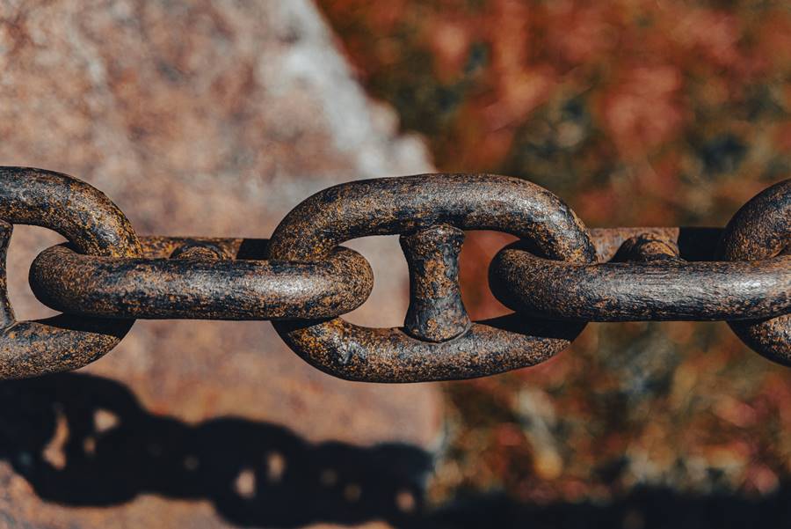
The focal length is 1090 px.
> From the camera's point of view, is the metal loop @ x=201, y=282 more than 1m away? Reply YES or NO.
NO
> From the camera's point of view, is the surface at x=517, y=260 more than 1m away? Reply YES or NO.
NO
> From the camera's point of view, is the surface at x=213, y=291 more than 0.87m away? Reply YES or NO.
NO
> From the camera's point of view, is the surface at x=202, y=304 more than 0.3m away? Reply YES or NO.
YES
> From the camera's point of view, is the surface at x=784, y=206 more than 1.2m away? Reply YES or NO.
NO
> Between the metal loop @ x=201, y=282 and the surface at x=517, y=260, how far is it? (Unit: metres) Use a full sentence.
The surface at x=517, y=260 and the metal loop @ x=201, y=282 are 0.149m apart.
